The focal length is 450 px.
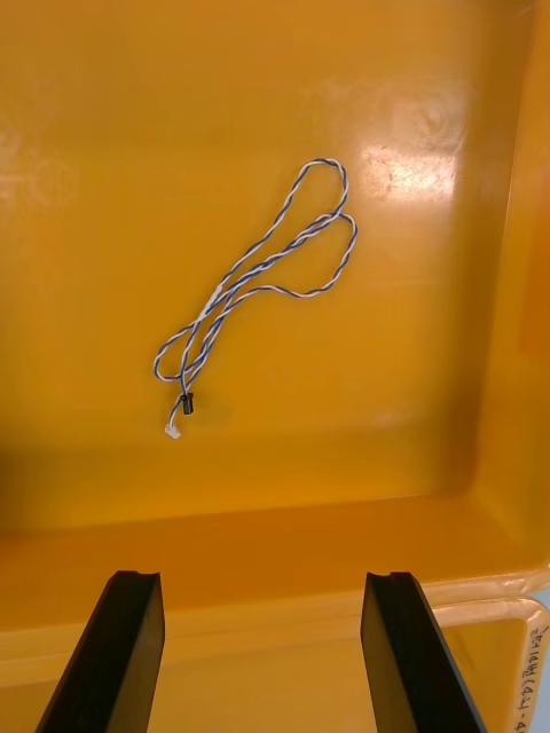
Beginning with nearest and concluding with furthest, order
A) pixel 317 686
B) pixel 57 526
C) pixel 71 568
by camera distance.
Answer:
pixel 71 568, pixel 57 526, pixel 317 686

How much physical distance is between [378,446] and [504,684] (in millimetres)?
162

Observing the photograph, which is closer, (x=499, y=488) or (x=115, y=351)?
(x=115, y=351)

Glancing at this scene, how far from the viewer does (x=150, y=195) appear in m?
0.213

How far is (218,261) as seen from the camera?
22.6cm

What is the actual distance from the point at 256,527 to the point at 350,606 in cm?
6.7

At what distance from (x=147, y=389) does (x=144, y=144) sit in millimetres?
120

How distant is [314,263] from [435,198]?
0.072m

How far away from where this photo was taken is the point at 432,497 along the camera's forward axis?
11.21 inches

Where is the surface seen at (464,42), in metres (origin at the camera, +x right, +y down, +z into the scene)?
(0.095, -0.154, 0.213)

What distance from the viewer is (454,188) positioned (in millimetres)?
232

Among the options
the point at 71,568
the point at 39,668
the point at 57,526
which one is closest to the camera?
the point at 39,668

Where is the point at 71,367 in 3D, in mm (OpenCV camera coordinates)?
(-99, 0, 231)

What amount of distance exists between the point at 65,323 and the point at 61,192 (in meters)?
0.062

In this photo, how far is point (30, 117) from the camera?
0.649 feet

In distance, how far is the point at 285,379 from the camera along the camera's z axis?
24.9 cm

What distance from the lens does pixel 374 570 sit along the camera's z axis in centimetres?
22.9

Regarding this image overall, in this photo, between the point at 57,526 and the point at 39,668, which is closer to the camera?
the point at 39,668

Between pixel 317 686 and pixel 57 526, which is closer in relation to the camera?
pixel 57 526

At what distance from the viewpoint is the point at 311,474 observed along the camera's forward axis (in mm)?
269

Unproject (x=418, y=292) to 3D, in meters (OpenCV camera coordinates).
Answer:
(0.083, -0.040, 0.246)

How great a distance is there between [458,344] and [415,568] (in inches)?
4.90

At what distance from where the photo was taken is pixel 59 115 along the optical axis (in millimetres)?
199
